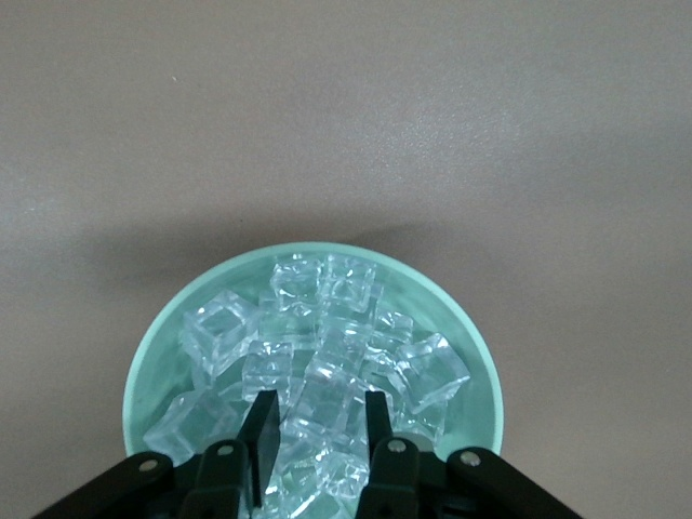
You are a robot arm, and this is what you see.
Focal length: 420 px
How wide does the hand have to open to take the ice at pixel (428, 373) in cm? Answer in a sentence.
My estimate is 2.8 centimeters.

distance from camera to the ice at pixel (428, 373) in cm? Answer in a sentence.
I'd say 16.5 centimeters.

Depth of the green bowl at pixel (159, 370) from the viewer in cm? Tell me briefly.
Estimated at 15.4 centimeters.

